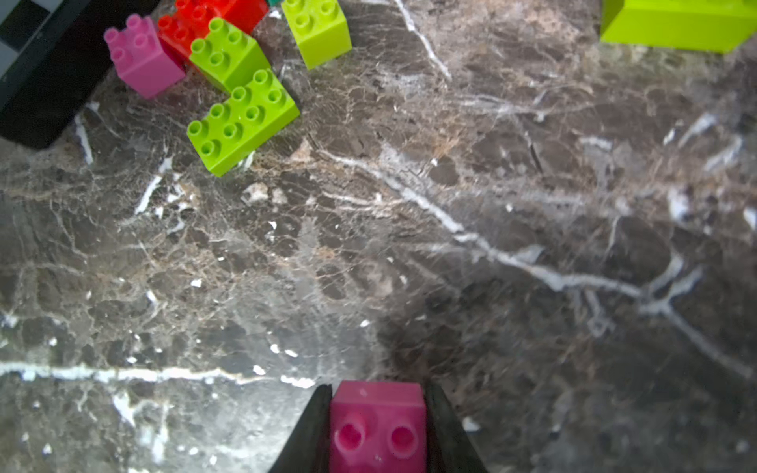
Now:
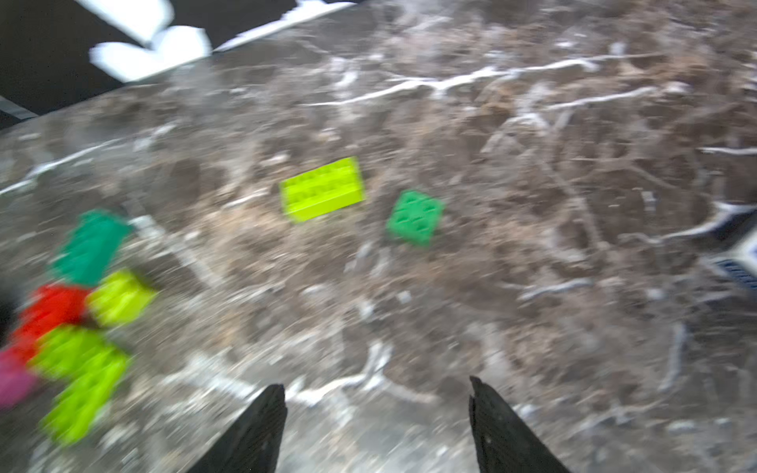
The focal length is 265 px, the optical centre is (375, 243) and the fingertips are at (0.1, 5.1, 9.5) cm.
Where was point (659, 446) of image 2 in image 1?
out of view
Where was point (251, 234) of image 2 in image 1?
[517, 29]
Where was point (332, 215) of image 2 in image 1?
[661, 53]
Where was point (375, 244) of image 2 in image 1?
[723, 124]
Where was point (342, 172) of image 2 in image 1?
out of view
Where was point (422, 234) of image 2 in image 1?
out of view
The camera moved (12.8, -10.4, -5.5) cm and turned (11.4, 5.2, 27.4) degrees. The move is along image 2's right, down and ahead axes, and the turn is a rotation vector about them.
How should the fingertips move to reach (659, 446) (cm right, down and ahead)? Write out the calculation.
Match in image 1: out of view, so can't triangulate
Depth ≈ 15.7 cm
Right of the camera ≈ 16.9 cm
Down from the camera ≈ 11.3 cm
Offset = (right, down, depth) − fingertips = (16.9, 11.3, 15.7) − (0.1, 5.1, 9.5) = (16.8, 6.2, 6.2) cm
Would the fingertips close on that exact spot? no
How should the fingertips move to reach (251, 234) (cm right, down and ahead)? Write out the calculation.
Match in image 1: (517, 29)
Lens distortion: small
Without the rotation = (517, 29) rotated by (-11.4, -5.2, -27.4) degrees = (388, 80)
Parallax in y = 80 − 234 = -154 px
Pixels from centre = 80 − 243 = -163 px
Depth = (focal length × move down − pixels from centre × move ahead) / parallax = (265 × (-10.4) − (-163) × (-5.5)) / (-154) = (-2756 − 896.5) / (-154) = -3652.5 / (-154) = 23.7 cm
Right of the camera = (x − centre x) × depth / focal length = (251 − 375) × 23.7 / 265 = -11.1 cm
Down from the camera = (y − centre y) × depth / focal length = (234 − 243) × 23.7 / 265 = -0.8 cm
Offset = (right, down, depth) − fingertips = (-11.1, -0.8, 23.7) − (0.1, 5.1, 9.5) = (-11.2, -5.9, 14.2) cm
Would the fingertips close on that exact spot? no
